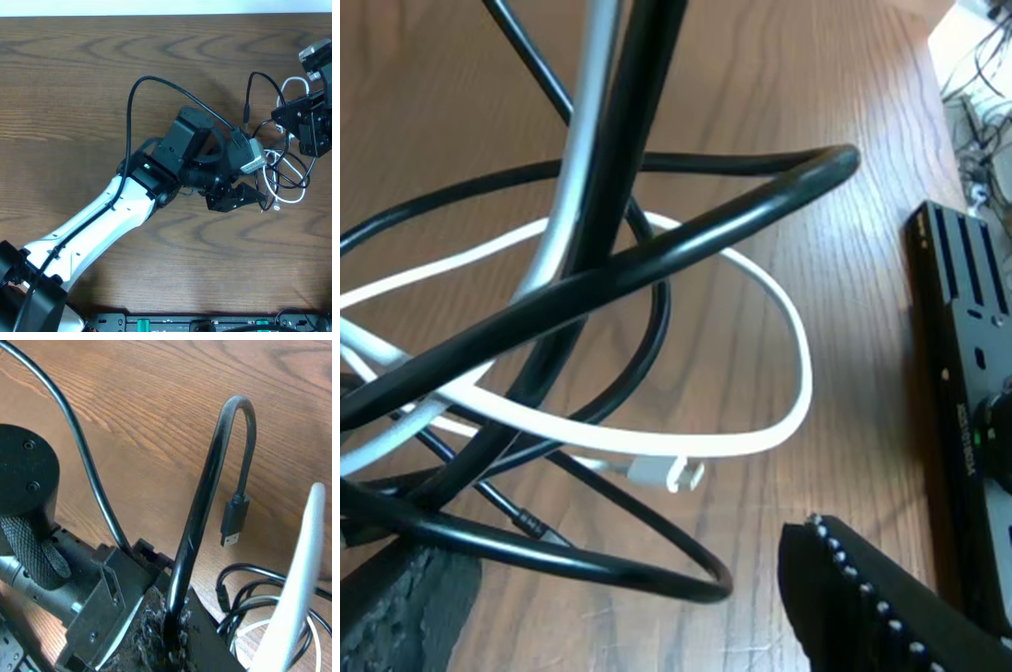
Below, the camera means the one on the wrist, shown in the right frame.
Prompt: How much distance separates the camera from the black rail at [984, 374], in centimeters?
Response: ~37.2 centimeters

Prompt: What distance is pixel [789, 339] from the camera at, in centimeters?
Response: ~37.3 centimeters

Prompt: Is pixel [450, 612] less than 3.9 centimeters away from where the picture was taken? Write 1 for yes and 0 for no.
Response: 0

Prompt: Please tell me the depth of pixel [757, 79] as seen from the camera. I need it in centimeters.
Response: ~51.9 centimeters

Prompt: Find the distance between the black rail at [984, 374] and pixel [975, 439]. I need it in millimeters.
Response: ~49 millimeters

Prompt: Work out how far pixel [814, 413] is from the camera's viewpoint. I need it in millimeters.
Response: ~349 millimeters

